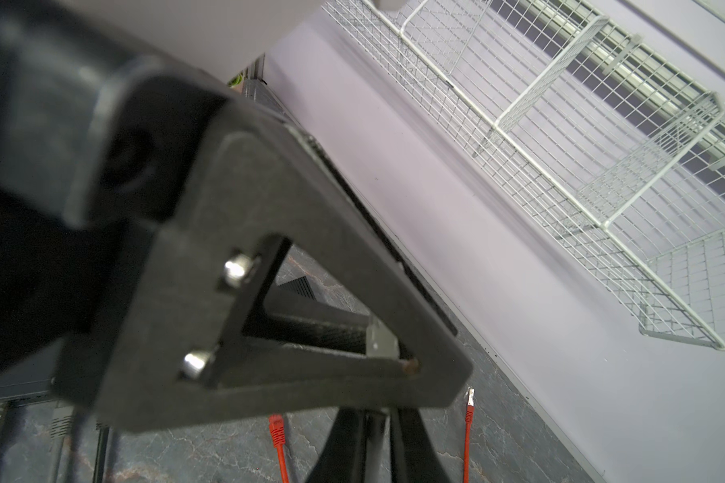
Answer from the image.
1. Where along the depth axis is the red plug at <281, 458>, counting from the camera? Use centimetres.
28.4 centimeters.
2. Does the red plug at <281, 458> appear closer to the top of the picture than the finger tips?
No.
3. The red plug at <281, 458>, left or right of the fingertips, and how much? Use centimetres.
Left by 9.6 centimeters.
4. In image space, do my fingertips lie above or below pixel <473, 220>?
Below.
